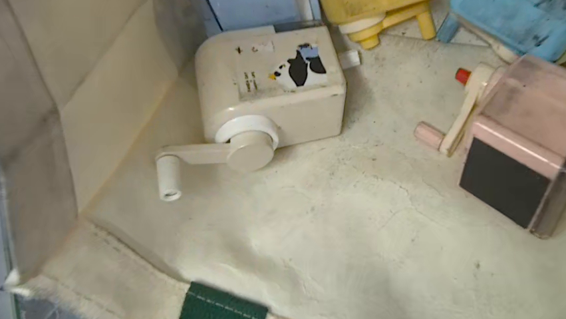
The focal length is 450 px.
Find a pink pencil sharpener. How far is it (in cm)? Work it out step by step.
Position in the image: (538, 119)
Opposite edges: (475, 196), (557, 66)
Size in pixels = √((557 − 475)² + (196 − 66)²) = 154 px
Actual size ≈ 8.0 cm
Distance = focal length × actual size ÷ size in pixels = 450 × 8.0 ÷ 154 = 23.4 cm
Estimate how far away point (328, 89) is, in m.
0.25
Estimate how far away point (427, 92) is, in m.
0.30
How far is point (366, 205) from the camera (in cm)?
25.3
